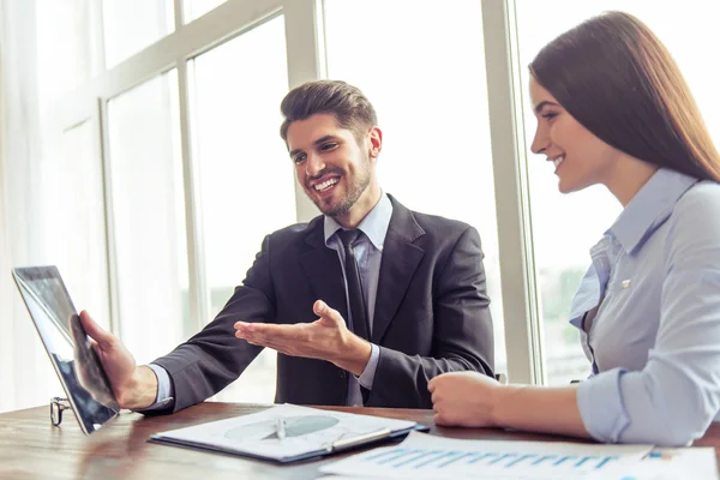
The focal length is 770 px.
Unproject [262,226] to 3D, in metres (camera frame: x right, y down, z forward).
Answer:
(-0.37, -0.05, 2.90)

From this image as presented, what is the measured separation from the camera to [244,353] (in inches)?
74.5

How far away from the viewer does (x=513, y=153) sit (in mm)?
1925

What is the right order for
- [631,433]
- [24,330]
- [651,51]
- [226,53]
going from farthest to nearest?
1. [24,330]
2. [226,53]
3. [651,51]
4. [631,433]

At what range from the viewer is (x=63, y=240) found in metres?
4.31

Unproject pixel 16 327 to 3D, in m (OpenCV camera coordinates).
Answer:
(-1.81, 0.46, 4.08)

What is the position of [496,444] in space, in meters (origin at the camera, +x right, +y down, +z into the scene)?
(0.17, 0.26, 0.97)

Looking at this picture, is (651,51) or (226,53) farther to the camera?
(226,53)

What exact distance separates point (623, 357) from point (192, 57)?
2434 mm

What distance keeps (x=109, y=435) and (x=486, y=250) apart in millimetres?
1141

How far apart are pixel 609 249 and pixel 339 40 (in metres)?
1.46

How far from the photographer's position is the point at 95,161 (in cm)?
394

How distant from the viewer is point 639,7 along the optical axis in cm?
175

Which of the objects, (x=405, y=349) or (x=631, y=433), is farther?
(x=405, y=349)

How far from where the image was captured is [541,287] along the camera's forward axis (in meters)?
1.93

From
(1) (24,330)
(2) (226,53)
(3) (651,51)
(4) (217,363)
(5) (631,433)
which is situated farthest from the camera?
(1) (24,330)

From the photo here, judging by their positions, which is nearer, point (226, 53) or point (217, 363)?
point (217, 363)

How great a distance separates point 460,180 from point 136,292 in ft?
6.94

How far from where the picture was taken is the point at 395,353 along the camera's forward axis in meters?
1.55

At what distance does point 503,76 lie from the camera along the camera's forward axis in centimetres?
193

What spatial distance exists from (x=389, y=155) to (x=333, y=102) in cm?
38

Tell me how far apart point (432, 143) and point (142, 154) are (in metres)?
1.87

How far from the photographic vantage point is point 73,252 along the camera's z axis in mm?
4266
